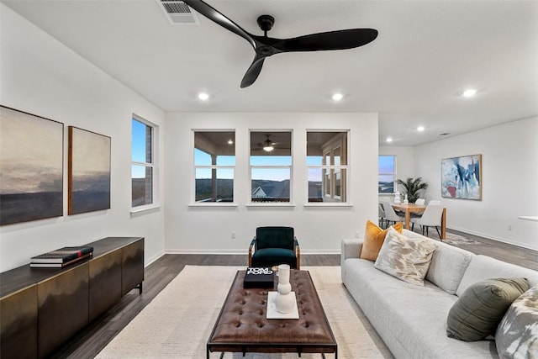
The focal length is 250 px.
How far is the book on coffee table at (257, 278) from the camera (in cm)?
229.9
